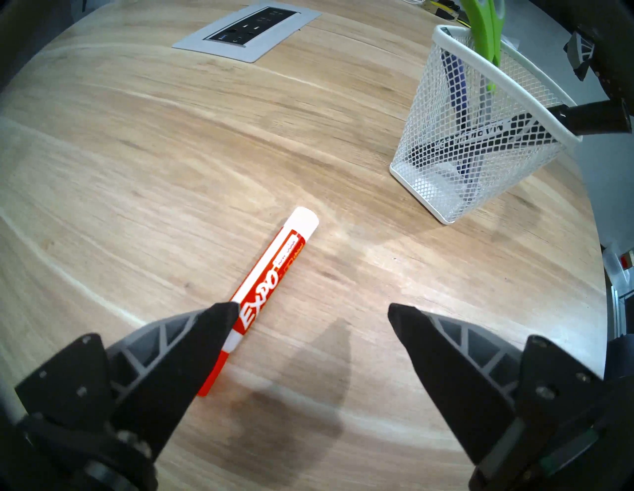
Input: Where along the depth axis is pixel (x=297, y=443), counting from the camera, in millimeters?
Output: 111 mm.
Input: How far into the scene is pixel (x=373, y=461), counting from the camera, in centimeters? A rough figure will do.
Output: 11 cm.
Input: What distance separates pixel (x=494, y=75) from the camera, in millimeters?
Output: 90 mm.
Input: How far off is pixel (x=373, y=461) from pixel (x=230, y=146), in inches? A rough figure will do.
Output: 9 in.
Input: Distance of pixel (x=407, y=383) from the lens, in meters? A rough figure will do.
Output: 0.13 m.
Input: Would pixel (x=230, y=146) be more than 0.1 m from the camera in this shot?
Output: Yes.
